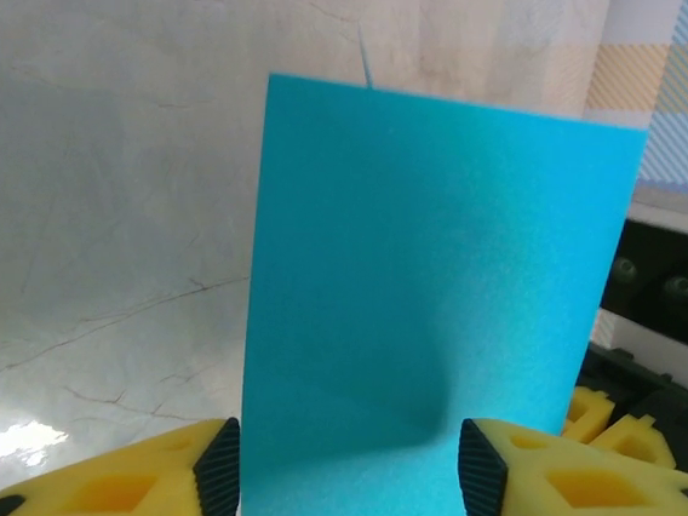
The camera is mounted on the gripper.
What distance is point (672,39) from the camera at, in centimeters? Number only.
60.1
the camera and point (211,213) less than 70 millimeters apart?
no
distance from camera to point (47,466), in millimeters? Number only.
117
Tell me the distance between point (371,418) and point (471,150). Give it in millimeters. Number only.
56
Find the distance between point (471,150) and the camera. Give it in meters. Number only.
0.086
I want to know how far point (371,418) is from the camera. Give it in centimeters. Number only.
9.7
